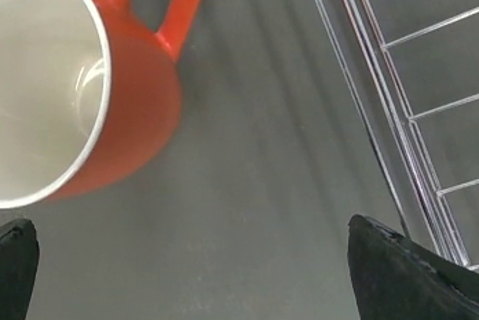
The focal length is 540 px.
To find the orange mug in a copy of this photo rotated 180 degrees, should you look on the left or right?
right

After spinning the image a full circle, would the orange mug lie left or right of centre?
left

